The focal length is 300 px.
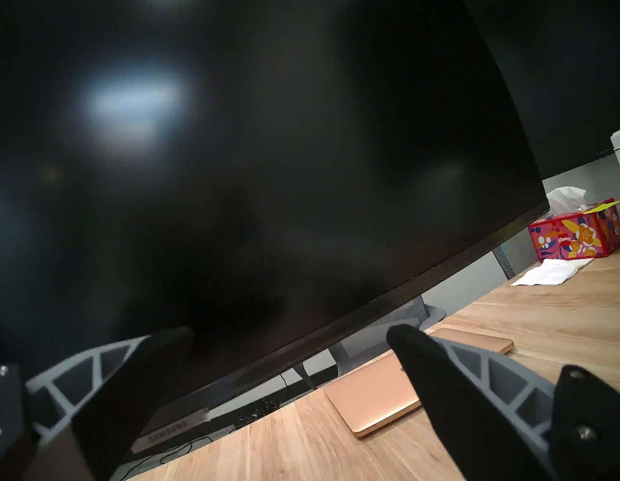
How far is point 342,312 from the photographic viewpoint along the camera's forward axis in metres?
0.190

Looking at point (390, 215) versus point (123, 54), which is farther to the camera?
point (390, 215)

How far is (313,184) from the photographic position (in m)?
0.191

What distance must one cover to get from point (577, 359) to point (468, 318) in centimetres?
32.4

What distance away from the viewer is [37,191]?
12.7 centimetres

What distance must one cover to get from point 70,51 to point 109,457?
8.00 inches

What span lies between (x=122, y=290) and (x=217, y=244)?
0.055m

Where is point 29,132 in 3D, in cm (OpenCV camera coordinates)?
(-14.8, -5.9, 12.7)

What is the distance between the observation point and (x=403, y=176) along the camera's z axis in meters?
0.221

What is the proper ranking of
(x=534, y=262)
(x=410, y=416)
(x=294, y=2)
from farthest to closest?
(x=534, y=262) > (x=410, y=416) > (x=294, y=2)

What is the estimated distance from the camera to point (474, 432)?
6.5cm

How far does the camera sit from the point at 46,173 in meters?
0.130

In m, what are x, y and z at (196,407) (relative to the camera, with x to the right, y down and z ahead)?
(-0.062, 0.091, 0.148)

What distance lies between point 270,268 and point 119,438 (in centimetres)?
11.7

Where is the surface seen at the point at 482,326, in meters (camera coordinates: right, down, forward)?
(0.366, 0.179, 0.602)

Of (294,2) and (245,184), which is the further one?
(294,2)

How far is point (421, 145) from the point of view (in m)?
0.233

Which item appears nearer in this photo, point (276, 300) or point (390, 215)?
point (276, 300)

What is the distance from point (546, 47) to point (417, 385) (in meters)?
1.322

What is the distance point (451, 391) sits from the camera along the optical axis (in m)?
0.075

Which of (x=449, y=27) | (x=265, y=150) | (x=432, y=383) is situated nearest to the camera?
(x=432, y=383)

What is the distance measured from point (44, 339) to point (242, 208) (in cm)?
12.6

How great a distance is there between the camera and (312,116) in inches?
7.74
